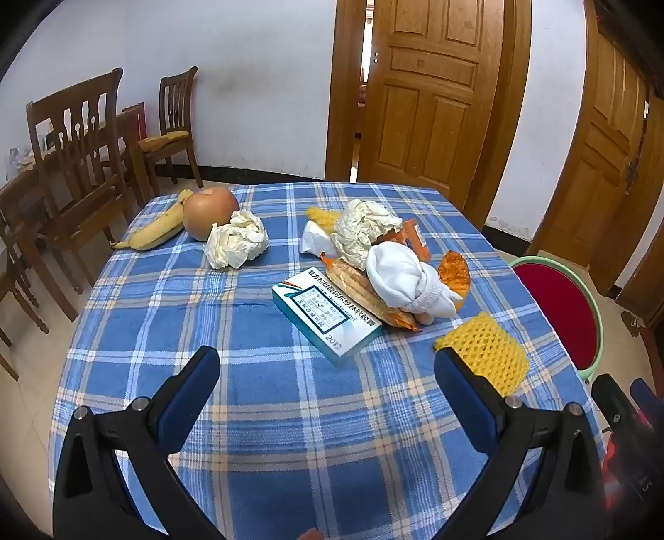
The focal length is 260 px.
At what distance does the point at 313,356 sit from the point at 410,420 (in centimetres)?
9.2

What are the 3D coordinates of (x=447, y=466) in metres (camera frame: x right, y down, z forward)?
(0.085, 0.138, 0.131)

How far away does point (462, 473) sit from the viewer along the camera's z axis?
0.409 feet

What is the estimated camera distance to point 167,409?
6.1cm

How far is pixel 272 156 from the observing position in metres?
1.471

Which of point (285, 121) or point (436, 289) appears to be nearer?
point (436, 289)

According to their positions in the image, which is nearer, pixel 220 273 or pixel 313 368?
pixel 313 368

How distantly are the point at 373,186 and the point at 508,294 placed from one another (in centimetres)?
30.2

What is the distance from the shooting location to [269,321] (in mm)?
219

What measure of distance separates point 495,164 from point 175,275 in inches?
55.54

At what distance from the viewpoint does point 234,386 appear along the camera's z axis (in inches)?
6.77

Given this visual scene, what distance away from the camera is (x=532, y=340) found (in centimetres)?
21.2

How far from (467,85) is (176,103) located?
1851 mm

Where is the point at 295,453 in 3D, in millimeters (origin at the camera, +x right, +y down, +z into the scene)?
(-22, 120, 140)

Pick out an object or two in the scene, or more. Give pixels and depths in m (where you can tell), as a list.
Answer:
- orange box (415, 236): 0.226 m
- teal medicine box (326, 317): 0.203 m
- apple (209, 212): 0.259 m
- blue plaid tablecloth (248, 415): 0.157 m
- banana (155, 231): 0.267 m
- yellow foam net (483, 351)

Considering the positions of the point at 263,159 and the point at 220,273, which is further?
the point at 263,159

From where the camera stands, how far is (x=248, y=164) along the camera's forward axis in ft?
5.097

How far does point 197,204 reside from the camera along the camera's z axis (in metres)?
0.255
